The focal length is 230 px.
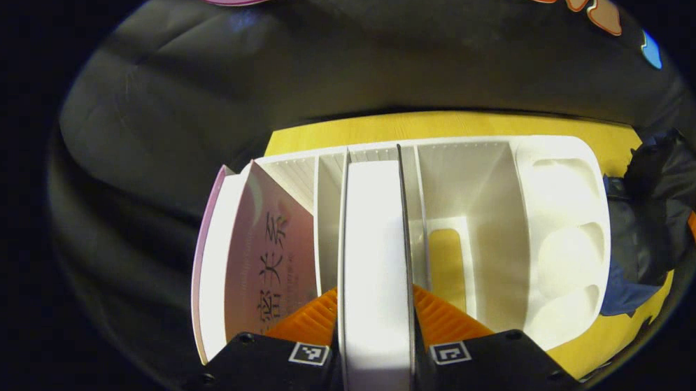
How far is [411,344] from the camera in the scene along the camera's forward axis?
0.079 meters

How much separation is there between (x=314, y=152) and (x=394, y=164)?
3.01 inches

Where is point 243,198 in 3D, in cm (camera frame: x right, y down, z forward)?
(-6.0, 0.2, 11.7)

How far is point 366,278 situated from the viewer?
0.354 ft

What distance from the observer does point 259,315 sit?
0.108 metres

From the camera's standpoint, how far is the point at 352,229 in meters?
0.125

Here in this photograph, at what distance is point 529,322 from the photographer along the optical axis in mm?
100

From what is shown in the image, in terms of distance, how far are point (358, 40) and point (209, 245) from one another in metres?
0.309

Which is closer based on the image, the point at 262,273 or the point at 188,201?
the point at 262,273

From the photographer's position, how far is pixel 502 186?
0.548ft

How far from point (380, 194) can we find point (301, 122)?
36.9cm

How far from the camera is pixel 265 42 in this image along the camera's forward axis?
0.768 feet

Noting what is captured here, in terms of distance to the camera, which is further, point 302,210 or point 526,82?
point 526,82

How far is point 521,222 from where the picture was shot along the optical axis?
132 millimetres

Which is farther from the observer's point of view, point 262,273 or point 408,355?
point 262,273

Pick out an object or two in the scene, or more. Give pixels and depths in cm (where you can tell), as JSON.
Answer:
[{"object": "pink-covered book", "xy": [265, 252], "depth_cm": 13.0}, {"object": "white book", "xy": [377, 252], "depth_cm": 11.5}, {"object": "dark blue schoolbag", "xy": [650, 238]}, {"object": "white bookshelf", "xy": [559, 217], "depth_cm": 11.5}]

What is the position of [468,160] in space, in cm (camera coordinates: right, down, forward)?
(10.8, -3.6, 17.9)

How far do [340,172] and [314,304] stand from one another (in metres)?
0.131
